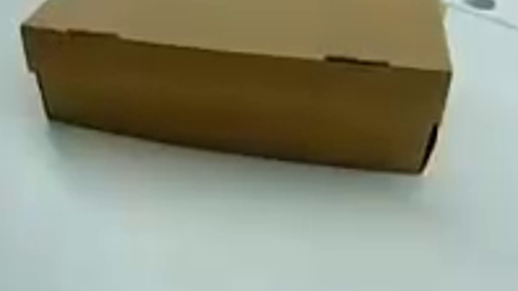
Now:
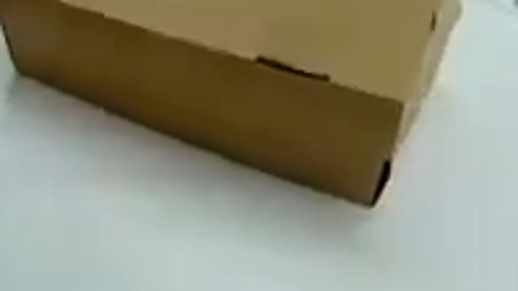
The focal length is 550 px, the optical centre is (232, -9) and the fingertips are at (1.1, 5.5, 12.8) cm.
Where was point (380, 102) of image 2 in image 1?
[434, 75]
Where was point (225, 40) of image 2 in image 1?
[285, 47]
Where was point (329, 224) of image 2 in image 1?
[379, 198]
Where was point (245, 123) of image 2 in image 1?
[291, 122]
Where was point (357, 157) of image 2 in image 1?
[408, 129]
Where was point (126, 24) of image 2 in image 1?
[190, 49]
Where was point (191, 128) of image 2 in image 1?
[231, 138]
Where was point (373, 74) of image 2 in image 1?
[416, 56]
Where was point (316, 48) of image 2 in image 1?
[359, 43]
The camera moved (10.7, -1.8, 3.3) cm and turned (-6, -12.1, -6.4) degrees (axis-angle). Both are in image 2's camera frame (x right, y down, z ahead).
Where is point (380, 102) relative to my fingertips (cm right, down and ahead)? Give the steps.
Match in image 1: (434, 75)
Lens distortion: large, but it mostly cancels out here
Without the rotation = (434, 75) rotated by (6, 12.1, 6.4) degrees = (566, 53)
Parallax in x = 566 - 380 = 186 px
Pixels from centre = 566 - 232 = 334 px
Depth = (focal length * move right - pixels from centre * move ahead) / parallax = (550 * 10.7 - 334 * 3.3) / 186 = (5885 - 1102.2) / 186 = 4782.8 / 186 = 25.7 cm
Right of the camera: about 7.2 cm
Down from the camera: about 5.4 cm
Offset = (right, down, depth) - fingertips = (7.2, 5.4, 25.7) - (1.1, 5.5, 12.8) = (6.1, -0.1, 12.9) cm
Is that point where the fingertips would close? no
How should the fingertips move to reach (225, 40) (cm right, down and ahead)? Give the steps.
Match in image 1: (285, 47)
Lens distortion: small
Without the rotation = (285, 47) rotated by (6, 12.1, 6.4) degrees = (402, 3)
Parallax in x = 402 - 225 = 177 px
Pixels from centre = 402 - 232 = 170 px
Depth = (focal length * move right - pixels from centre * move ahead) / parallax = (550 * 10.7 - 170 * 3.3) / 177 = (5885 - 561) / 177 = 5324 / 177 = 30.1 cm
Right of the camera = (x - centre x) * depth / focal length = (225 - 232) * 30.1 / 550 = -0.4 cm
Down from the camera = (y - centre y) * depth / focal length = (40 - (-9)) * 30.1 / 550 = 2.7 cm
Offset = (right, down, depth) - fingertips = (-0.4, 2.7, 30.1) - (1.1, 5.5, 12.8) = (-1.5, -2.8, 17.3) cm
Is that point where the fingertips would close? no
